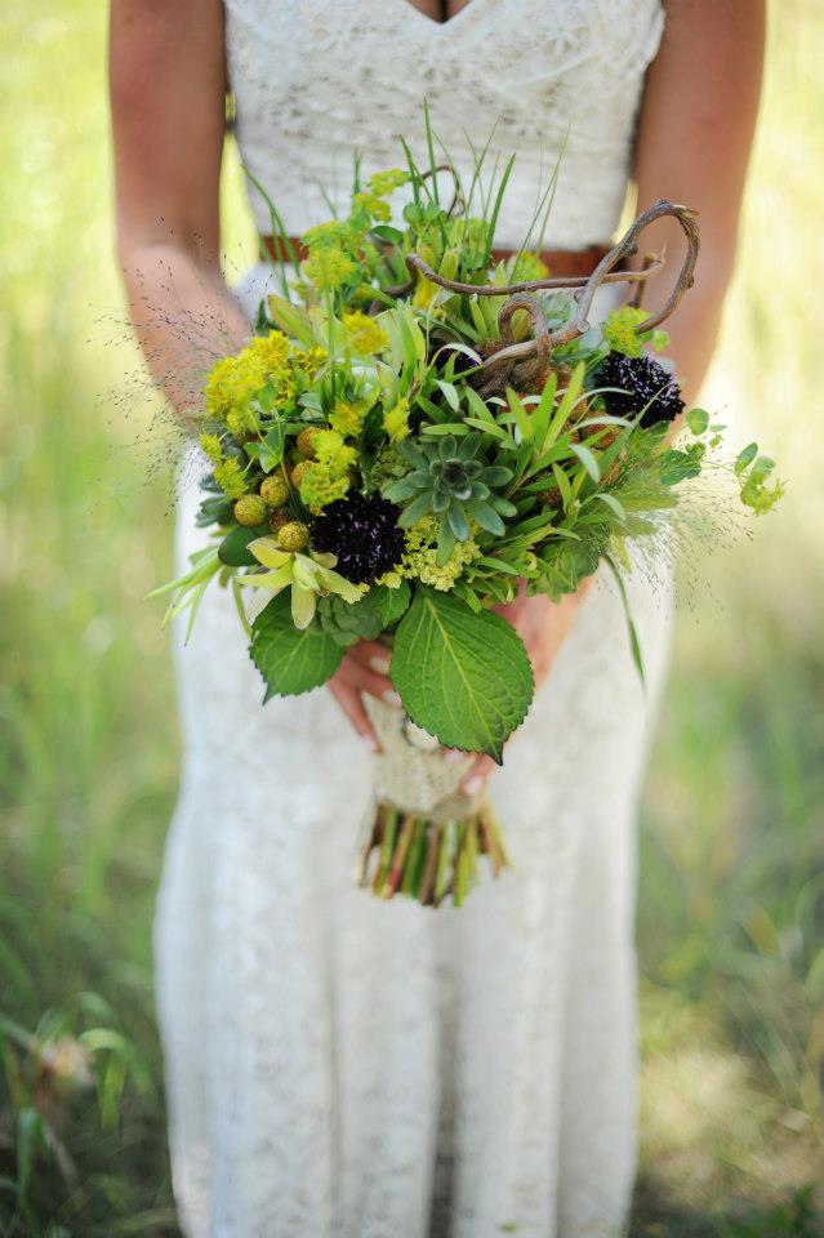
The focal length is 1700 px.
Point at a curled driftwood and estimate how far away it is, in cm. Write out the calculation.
Pixel: (580, 294)
Endpoints: (475, 372), (696, 243)
Apparent size = sqrt((696 - 475)^2 + (372 - 243)^2) = 256 px
True size ≈ 14.0 cm
Distance from the camera = focal length * true size / apparent size = 1700 * 14.0 / 256 = 93.0 cm
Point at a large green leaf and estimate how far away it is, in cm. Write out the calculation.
Pixel: (461, 672)
Endpoints: (415, 589), (502, 757)
Apparent size = sqrt((502 - 415)^2 + (757 - 589)^2) = 189 px
True size ≈ 11.0 cm
Distance from the camera = focal length * true size / apparent size = 1700 * 11.0 / 189 = 98.9 cm
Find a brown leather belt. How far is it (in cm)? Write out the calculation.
Pixel: (547, 257)
Endpoints: (263, 244), (598, 262)
Apparent size = sqrt((598 - 263)^2 + (262 - 244)^2) = 335 px
True size ≈ 23.6 cm
Distance from the camera = focal length * true size / apparent size = 1700 * 23.6 / 335 = 119.8 cm
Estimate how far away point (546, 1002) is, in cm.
129.2
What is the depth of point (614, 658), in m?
1.262
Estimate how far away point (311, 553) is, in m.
0.963
